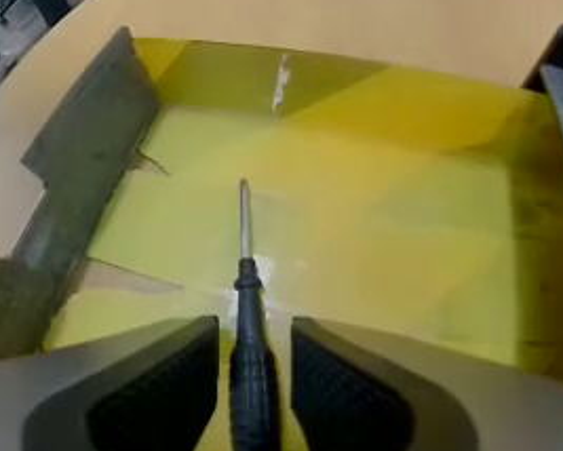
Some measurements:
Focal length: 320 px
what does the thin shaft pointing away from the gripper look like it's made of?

It looks like metal.

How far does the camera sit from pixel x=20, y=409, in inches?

1.7 inches

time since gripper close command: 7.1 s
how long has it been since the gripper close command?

7.1 s

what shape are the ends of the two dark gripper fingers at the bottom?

They are blunt with rounded corners.

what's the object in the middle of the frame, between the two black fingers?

It's a screwdriver with a black handle.

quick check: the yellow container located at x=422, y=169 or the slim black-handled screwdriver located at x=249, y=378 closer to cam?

The slim black-handled screwdriver

